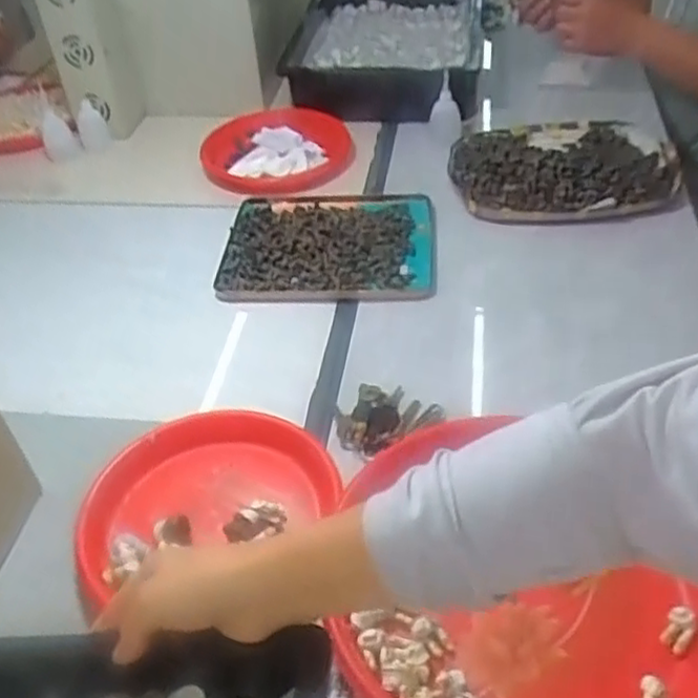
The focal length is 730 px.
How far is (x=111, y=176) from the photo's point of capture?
1223 millimetres

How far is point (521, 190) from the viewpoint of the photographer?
97.7 cm

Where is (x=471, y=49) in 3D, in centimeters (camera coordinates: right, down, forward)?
(22.8, -55.5, 136.9)

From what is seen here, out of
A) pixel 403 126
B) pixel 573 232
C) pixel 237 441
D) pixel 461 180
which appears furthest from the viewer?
pixel 403 126

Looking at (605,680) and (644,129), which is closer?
(605,680)

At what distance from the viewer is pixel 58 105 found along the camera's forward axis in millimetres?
1248

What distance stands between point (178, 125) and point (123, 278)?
0.330 m

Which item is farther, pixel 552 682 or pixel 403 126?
pixel 403 126

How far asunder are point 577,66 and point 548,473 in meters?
1.021

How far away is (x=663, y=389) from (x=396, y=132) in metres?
0.909

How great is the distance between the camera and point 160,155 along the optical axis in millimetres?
1174

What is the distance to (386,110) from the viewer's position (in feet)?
4.051

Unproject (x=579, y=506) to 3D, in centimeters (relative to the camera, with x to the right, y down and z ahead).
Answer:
(10.8, 7.4, 34.5)

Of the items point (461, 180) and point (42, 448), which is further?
point (461, 180)

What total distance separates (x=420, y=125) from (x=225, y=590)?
95.3 cm

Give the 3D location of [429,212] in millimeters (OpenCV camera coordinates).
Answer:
(109, -184, 993)

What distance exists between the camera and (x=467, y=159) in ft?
3.496

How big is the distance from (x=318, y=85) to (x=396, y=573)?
1039mm

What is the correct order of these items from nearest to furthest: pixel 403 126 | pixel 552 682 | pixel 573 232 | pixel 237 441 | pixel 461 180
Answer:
pixel 552 682
pixel 237 441
pixel 573 232
pixel 461 180
pixel 403 126

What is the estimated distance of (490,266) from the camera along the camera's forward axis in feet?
2.981

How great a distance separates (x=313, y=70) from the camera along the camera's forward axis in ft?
4.106

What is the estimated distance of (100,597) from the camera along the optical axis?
58.2cm

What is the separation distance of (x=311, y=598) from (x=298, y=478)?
0.287 meters
